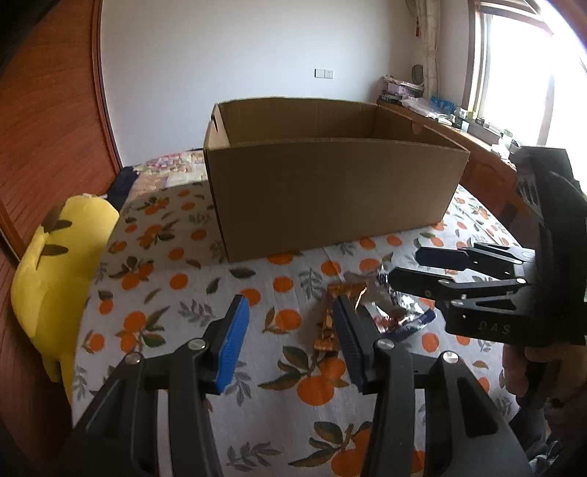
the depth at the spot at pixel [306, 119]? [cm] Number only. 35.4
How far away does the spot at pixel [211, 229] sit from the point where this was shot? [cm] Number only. 26.4
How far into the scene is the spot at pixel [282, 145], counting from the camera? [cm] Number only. 14.9
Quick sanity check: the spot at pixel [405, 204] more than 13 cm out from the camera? Yes
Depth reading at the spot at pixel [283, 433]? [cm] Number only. 11.5
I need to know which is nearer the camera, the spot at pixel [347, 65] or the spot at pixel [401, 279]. spot at pixel [401, 279]
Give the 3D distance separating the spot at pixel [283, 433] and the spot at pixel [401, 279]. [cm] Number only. 14.4
